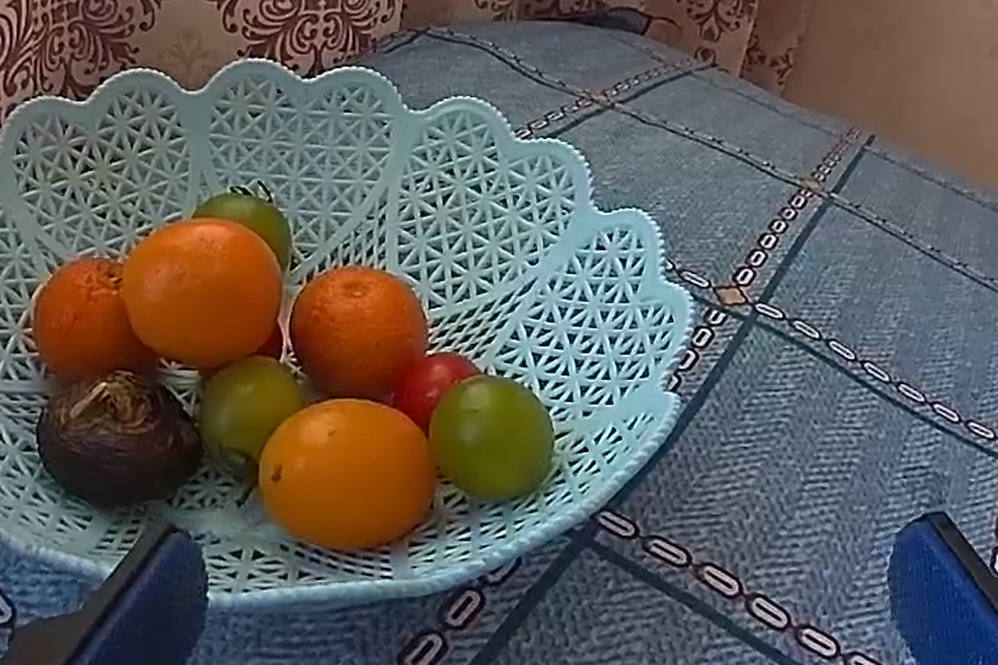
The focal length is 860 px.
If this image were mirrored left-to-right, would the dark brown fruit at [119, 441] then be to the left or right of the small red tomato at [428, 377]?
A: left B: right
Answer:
B
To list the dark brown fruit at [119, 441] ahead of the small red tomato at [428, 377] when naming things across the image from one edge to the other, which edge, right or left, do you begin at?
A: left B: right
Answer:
A
